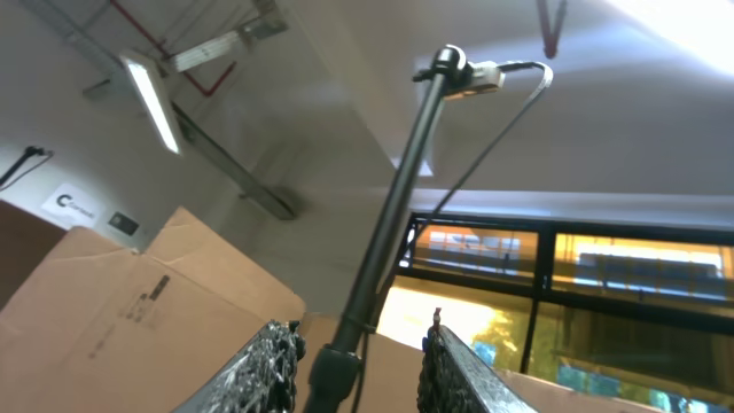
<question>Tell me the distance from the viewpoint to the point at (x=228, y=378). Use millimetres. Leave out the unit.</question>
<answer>65</answer>
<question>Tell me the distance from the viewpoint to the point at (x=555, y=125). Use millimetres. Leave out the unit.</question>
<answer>2395</answer>
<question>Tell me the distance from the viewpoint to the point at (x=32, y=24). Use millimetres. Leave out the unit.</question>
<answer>3146</answer>
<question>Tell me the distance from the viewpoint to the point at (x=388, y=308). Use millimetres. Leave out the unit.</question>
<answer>3400</answer>
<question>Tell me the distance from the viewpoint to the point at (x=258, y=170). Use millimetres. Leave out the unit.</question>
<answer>4457</answer>
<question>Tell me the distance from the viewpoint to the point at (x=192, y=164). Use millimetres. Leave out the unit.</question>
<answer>4319</answer>
